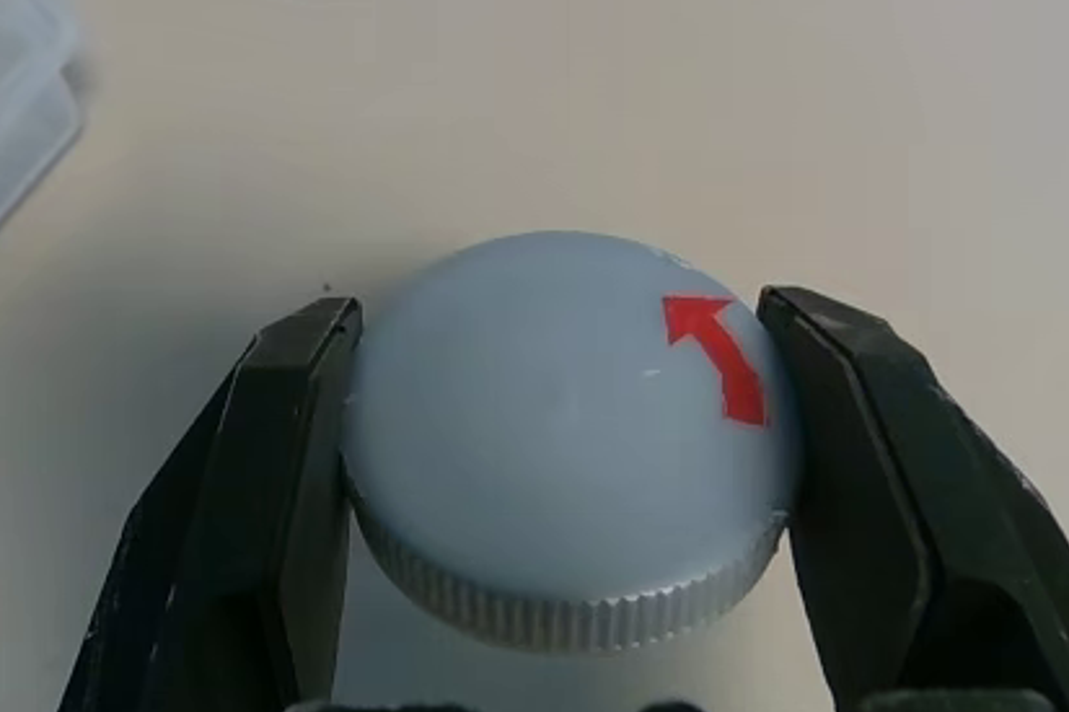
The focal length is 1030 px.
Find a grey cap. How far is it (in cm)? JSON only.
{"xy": [573, 438], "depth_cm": 10.3}
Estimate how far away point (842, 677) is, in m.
0.096
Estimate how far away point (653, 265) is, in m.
0.118
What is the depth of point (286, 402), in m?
0.096
